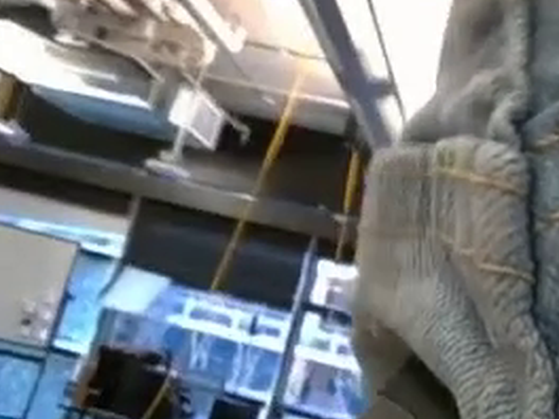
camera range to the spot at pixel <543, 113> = 0.08 meters.
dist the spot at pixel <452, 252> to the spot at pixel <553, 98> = 0.02 meters.
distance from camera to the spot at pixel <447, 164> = 0.08 meters.
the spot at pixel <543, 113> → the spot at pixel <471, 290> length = 0.02 meters.
